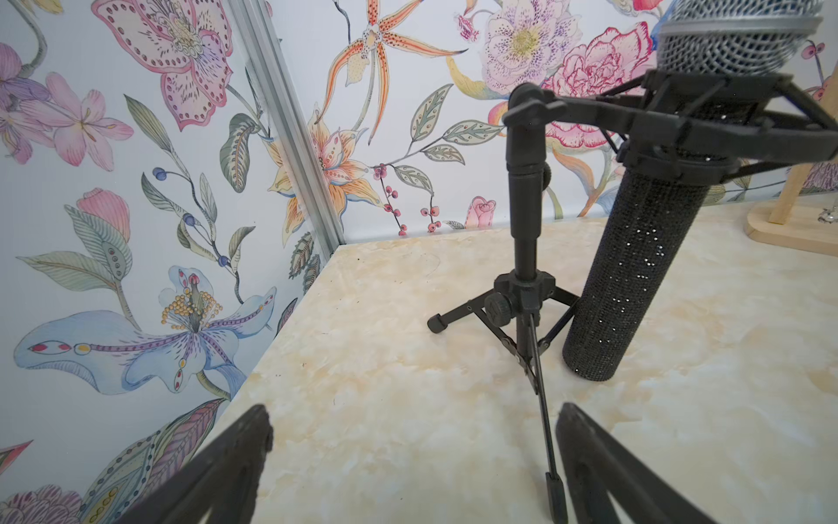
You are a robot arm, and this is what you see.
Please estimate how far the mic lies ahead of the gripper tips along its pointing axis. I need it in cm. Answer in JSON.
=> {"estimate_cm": 7.4}
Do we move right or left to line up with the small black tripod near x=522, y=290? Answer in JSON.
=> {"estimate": "right"}
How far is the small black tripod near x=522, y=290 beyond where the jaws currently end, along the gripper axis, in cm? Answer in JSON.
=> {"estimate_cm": 10.3}
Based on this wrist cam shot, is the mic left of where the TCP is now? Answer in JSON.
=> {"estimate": false}
